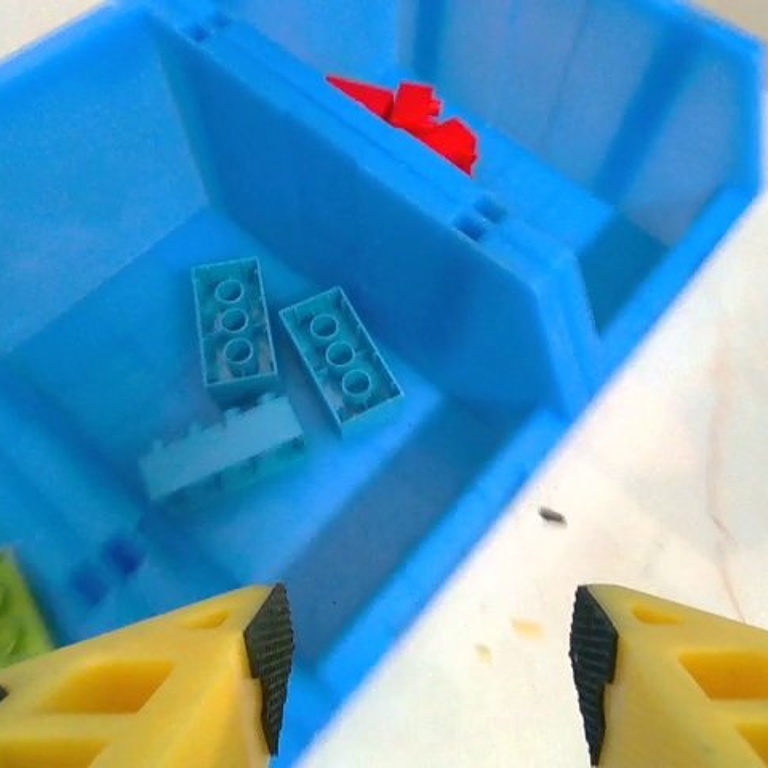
Operator: Aligning with the blue tray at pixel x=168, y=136. Lateral correction? Vertical correction? Tell me briefly.
Robot: Shift it 116 mm to the left and 50 mm up.
Operator: How far do the arm's fingertips sit from the blue lego at pixel x=357, y=384? Tell me briefly.
Robot: Approximately 194 mm.
Operator: I need to know whether the blue brick at pixel x=253, y=440 is less than 300 mm from the hand's fingertips. Yes or no?
Robot: yes
Operator: In the direction the gripper is pointing, how far off is the blue tray? Tell me briefly.
Robot: Close to 231 mm.
